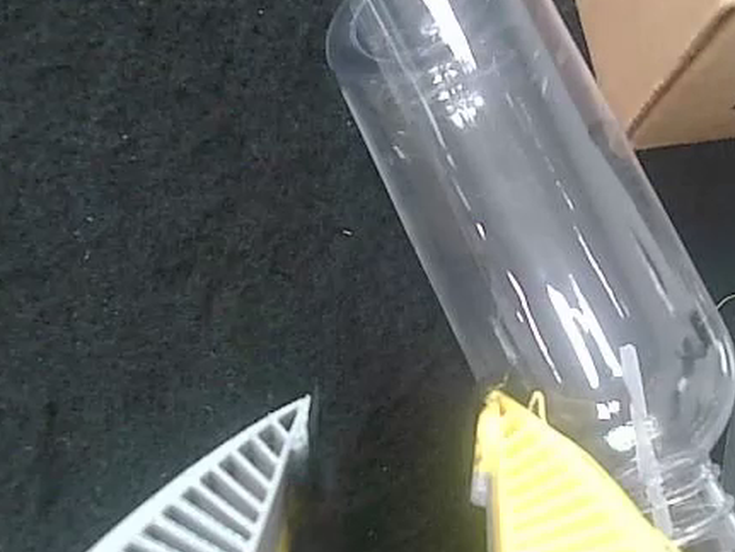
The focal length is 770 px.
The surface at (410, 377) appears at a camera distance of 6.4 inches.
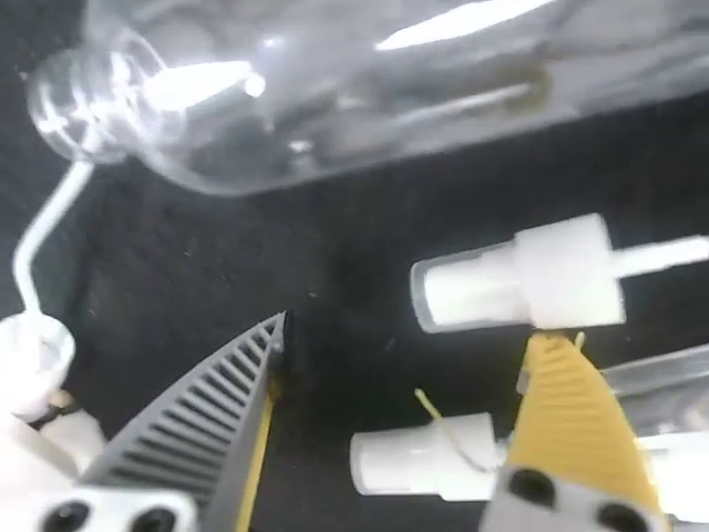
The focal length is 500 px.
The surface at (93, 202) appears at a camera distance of 5.8 inches.
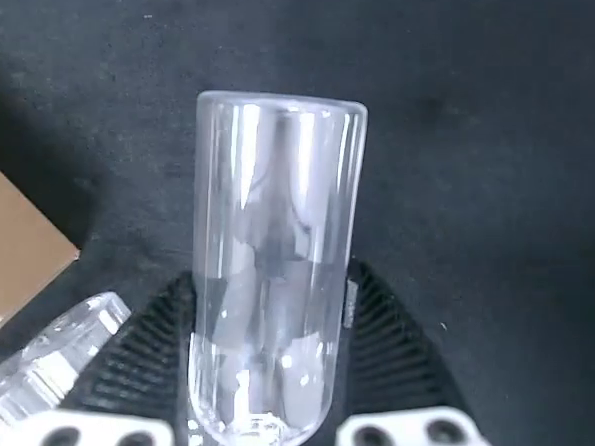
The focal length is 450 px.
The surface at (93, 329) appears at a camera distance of 6.9 inches.
